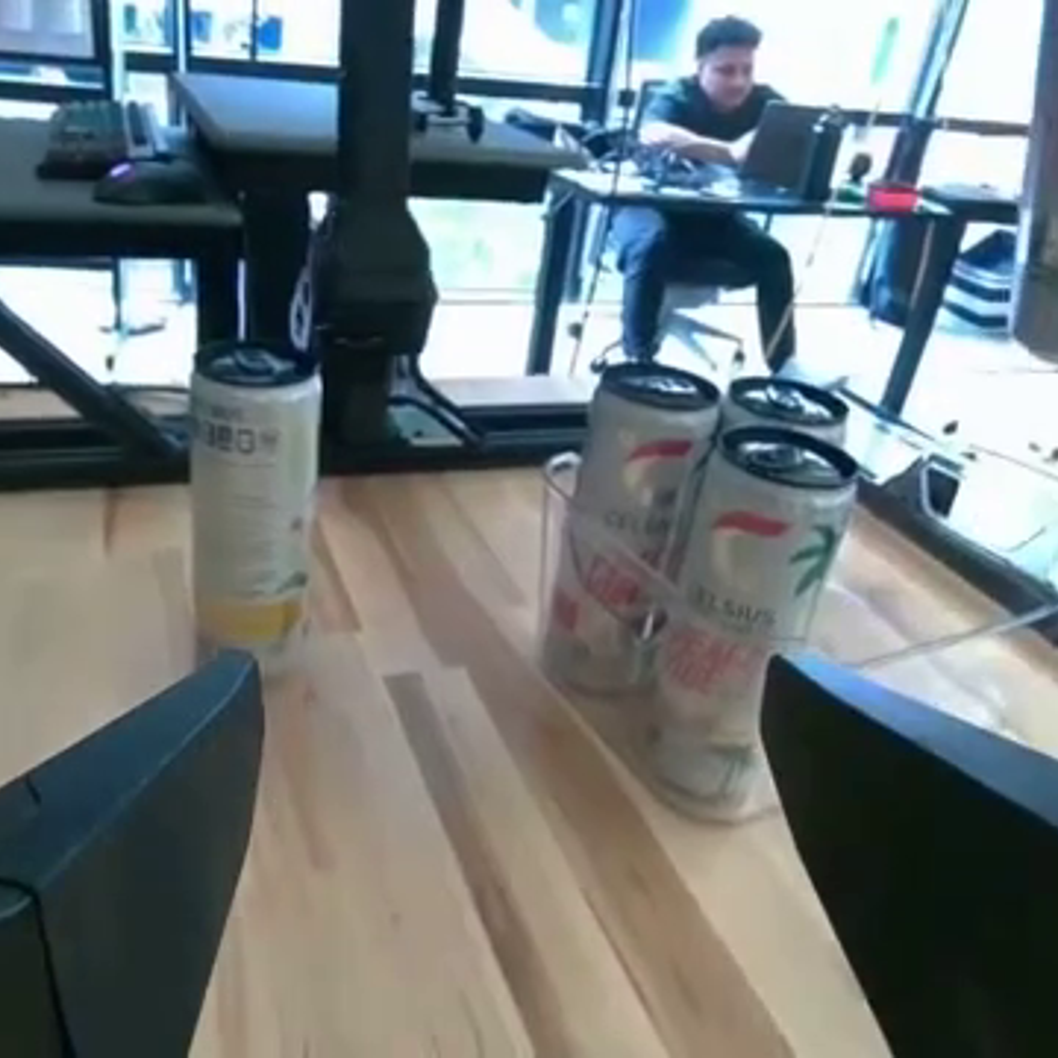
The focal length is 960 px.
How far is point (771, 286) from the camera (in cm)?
319.5
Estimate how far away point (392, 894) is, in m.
0.36
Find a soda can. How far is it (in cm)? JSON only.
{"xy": [656, 401], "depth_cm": 41.2}
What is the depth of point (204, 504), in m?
0.42
